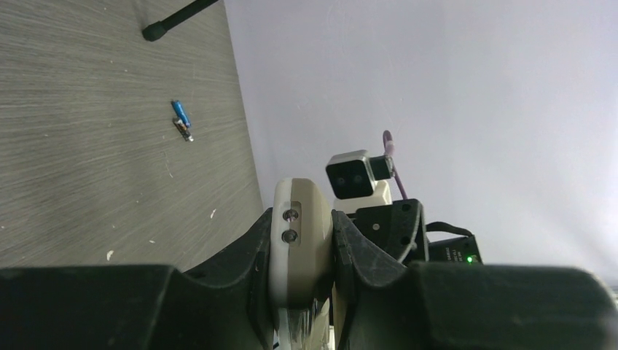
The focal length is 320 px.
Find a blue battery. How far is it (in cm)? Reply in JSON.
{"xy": [183, 117], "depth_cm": 46.0}
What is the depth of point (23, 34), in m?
0.245
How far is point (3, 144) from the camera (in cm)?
22.0
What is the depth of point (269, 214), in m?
0.131
